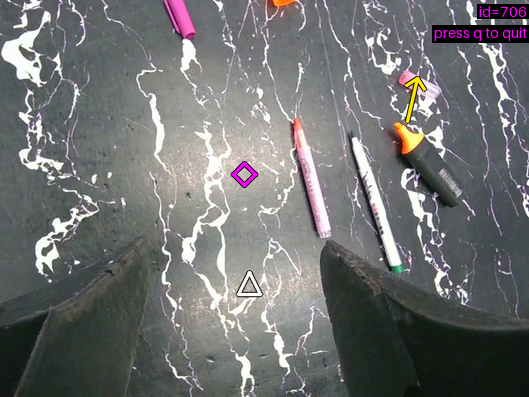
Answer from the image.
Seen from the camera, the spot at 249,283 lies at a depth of 29.9 centimeters.
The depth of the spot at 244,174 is 30.4 centimeters.
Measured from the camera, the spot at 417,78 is 34.7 centimeters away.
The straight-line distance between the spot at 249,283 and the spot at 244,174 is 9.3 centimeters.
